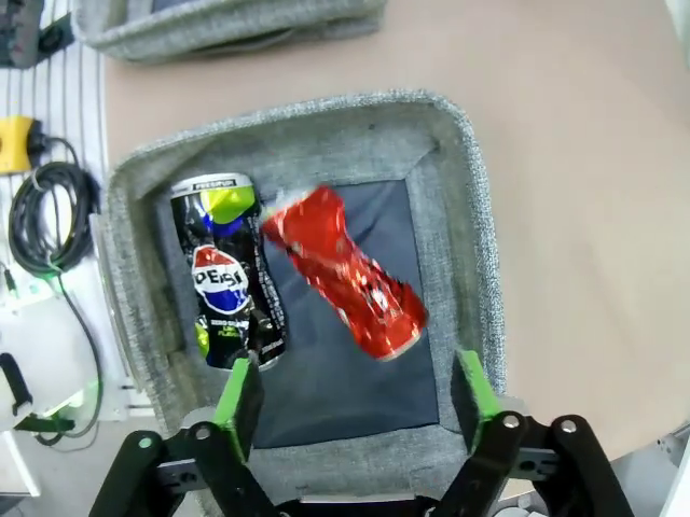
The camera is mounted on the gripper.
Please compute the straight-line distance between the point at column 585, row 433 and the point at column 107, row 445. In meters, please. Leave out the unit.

1.618

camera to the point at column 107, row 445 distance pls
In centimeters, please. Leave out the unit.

119.9

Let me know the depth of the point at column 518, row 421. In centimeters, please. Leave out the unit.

9.4

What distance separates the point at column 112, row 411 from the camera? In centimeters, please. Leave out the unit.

43.7

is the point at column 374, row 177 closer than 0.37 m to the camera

Yes

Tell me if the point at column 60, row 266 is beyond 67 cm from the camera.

No

